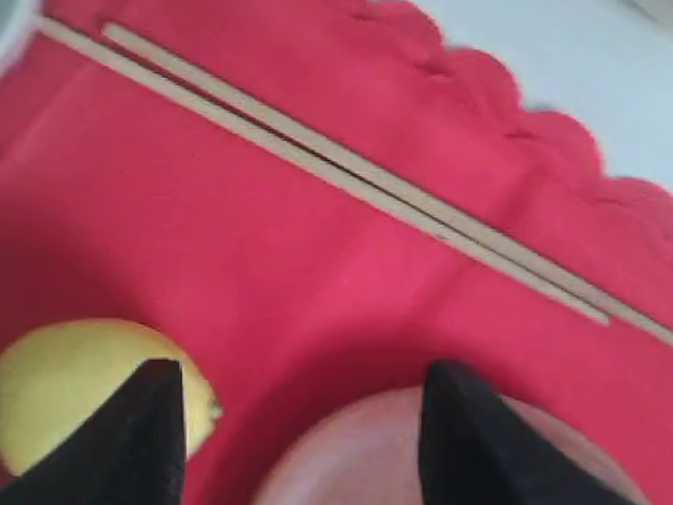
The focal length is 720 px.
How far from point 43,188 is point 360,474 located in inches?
6.25

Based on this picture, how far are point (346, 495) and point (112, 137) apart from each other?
15.7 cm

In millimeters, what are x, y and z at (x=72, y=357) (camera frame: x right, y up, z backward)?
(-80, -32, -220)

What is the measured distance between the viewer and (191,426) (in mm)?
237

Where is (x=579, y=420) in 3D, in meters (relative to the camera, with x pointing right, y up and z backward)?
(0.085, -0.058, -0.264)

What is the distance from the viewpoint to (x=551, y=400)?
0.264 meters

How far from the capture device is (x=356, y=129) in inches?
10.60

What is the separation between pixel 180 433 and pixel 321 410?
0.156 m

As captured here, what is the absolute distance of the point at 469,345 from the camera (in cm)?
26.7

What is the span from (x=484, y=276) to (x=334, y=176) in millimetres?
65

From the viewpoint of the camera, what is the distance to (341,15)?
10.69 inches

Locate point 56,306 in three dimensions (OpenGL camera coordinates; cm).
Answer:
(-10.6, -2.0, -27.2)

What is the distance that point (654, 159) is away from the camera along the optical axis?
0.270m

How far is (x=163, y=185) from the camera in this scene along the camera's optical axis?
0.272 meters

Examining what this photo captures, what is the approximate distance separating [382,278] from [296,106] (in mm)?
72

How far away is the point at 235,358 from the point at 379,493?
0.227 ft

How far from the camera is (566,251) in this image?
0.265 m

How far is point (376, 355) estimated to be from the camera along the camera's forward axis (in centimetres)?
26.8
